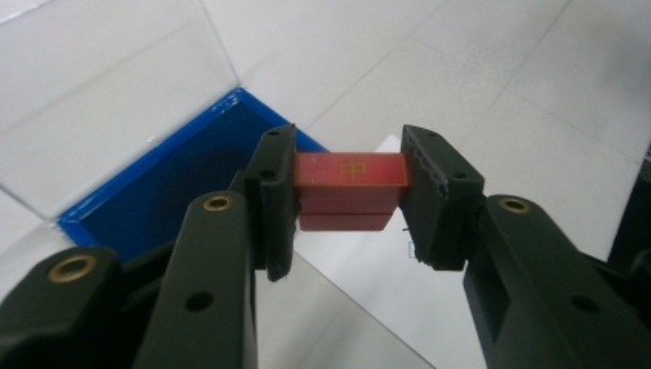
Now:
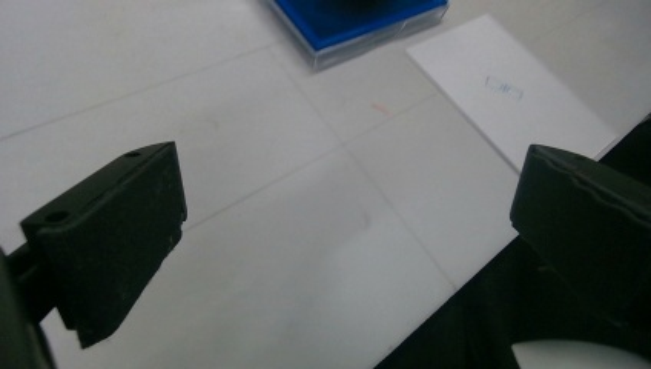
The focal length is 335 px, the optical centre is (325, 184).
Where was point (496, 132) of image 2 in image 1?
[437, 341]
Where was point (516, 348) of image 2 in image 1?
out of view
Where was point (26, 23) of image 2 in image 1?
out of view
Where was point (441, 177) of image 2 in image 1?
out of view
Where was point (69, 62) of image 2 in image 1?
out of view
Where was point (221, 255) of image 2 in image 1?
out of view
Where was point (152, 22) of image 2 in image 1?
out of view
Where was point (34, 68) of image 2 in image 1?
out of view
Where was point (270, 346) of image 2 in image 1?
out of view
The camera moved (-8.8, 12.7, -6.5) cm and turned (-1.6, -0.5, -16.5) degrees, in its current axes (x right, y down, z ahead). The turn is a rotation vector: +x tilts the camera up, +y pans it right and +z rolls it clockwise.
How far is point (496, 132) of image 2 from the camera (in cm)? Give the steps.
Match in image 1: (437, 341)
Lens distortion: small
Corrected for the turn = (437, 341) rotated by (1.6, 0.5, 16.5) degrees = (391, 356)
Parallax in y = 356 − 132 = 224 px
Pixels from centre = 356 − 184 = 172 px
Depth = (focal length × move down − pixels from centre × move ahead) ÷ parallax = (335 × 12.7 − 172 × (-6.5)) ÷ 224 = (4254.5 − (-1118)) ÷ 224 = 5372.5 ÷ 224 = 24.0 cm
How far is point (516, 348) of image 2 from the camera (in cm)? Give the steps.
Match in image 1: out of view, so can't triangulate
Depth by eye ≈ 18.6 cm
